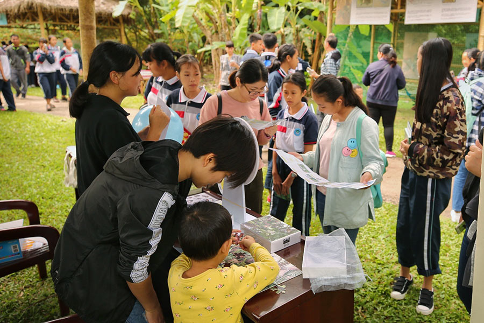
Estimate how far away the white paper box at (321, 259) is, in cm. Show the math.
Edges: (302, 257), (346, 257)
True size ≈ 19.0 cm
Size in pixels = 346 − 302 = 44 px
Focal length ≈ 410 px
Distance from the camera = focal length × true size ÷ size in pixels = 410 × 19.0 ÷ 44 = 177.0 cm
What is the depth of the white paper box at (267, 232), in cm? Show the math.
Edges: (240, 225), (300, 240)
True size ≈ 30.8 cm
Size in pixels = √((300 − 240)² + (240 − 225)²) = 62 px
Distance from the camera = focal length × true size ÷ size in pixels = 410 × 30.8 ÷ 62 = 203.7 cm
